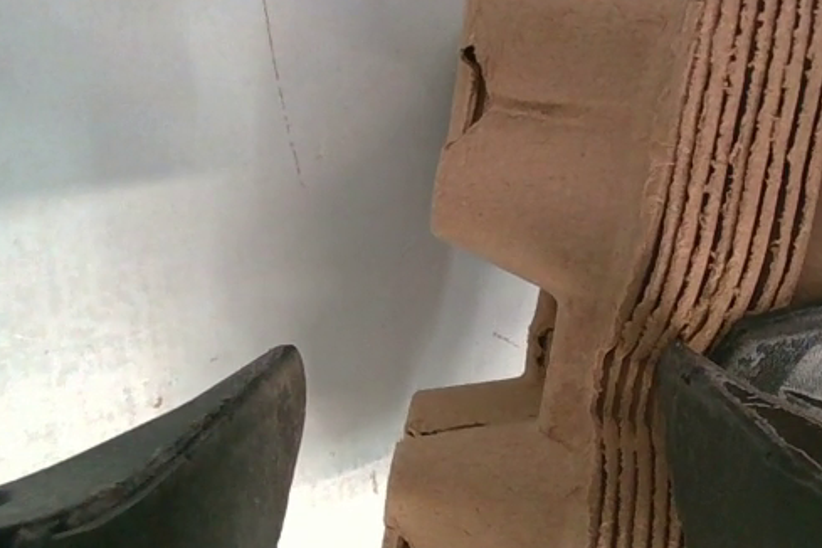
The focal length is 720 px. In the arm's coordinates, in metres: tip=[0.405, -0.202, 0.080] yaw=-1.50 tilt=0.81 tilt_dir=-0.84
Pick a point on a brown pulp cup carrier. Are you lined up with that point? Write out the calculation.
Brown pulp cup carrier: at (693, 52)
Where the gripper would land if lowered vertically: (315, 257)
Offset right in the picture ~ 0.030 m
Offset up in the picture ~ 0.061 m
Picture right, in the arm's axes = (cos(yaw), sin(yaw)) = (cos(-1.50), sin(-1.50)) = (0.071, -0.997)
Picture up, in the arm's axes = (-sin(yaw), cos(yaw)) = (0.997, 0.071)
Move = offset right * picture right + offset up * picture up = 0.030 * (0.071, -0.997) + 0.061 * (0.997, 0.071) = (0.063, -0.026) m
Goal = tip + move = (0.405, -0.202) + (0.063, -0.026) = (0.468, -0.228) m
Distance to move = sqrt(0.063**2 + (-0.026)**2) = 0.068 m
Lined up (within 0.02 m)? 0.068 >= 0.02, so no
